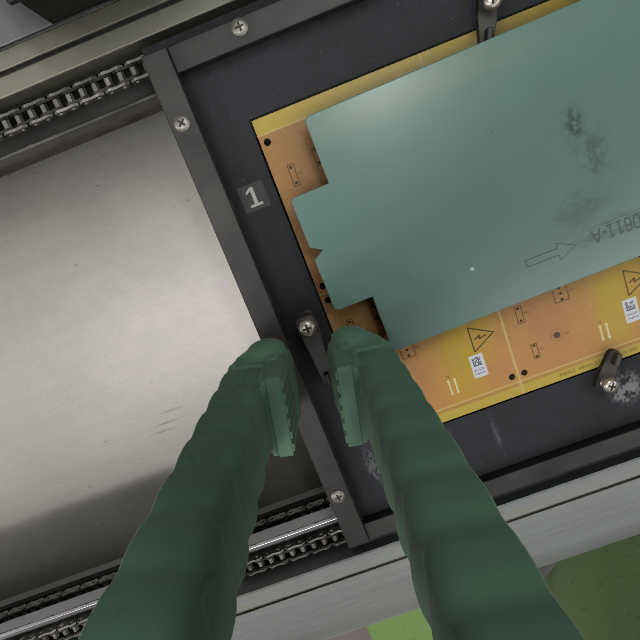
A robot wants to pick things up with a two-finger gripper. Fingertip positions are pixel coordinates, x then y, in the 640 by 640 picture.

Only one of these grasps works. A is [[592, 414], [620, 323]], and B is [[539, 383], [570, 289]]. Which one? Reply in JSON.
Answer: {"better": "A", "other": "misses"}

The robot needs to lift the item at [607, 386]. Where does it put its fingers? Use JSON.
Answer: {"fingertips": [[575, 368], [636, 371]]}

